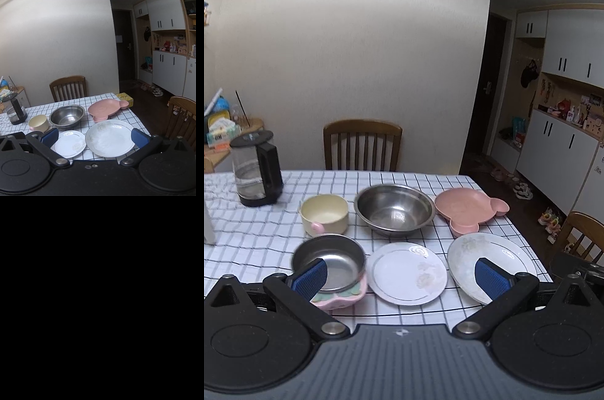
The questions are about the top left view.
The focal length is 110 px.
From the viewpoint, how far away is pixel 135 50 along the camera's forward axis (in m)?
2.850

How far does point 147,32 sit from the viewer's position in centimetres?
247.8

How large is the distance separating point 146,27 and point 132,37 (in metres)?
0.532

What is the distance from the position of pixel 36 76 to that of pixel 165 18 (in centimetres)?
240.4

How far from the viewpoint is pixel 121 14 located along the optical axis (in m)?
2.397

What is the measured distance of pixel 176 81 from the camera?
172.5 cm

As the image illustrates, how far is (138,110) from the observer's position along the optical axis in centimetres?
190.1

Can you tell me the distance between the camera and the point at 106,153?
14.63 inches

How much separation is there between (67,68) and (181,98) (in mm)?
1229

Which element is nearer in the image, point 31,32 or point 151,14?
point 31,32

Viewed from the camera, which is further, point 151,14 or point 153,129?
point 151,14

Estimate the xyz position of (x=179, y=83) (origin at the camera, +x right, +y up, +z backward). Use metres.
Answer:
(1.485, 0.288, -1.645)

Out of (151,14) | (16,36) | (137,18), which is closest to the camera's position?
(16,36)

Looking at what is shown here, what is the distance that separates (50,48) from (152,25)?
2.146 m

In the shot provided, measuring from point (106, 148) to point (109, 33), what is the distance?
130.6 cm

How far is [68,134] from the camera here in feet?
1.570

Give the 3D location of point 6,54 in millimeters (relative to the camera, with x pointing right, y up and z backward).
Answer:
(-1189, 597, -1023)

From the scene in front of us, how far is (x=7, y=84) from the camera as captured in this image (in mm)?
1089

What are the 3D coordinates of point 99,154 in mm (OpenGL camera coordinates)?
(7, -200, -364)

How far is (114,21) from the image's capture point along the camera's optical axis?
2.481 m

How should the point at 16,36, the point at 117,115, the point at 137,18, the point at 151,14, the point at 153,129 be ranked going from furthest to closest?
the point at 137,18
the point at 151,14
the point at 153,129
the point at 16,36
the point at 117,115

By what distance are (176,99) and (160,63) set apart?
1.788m
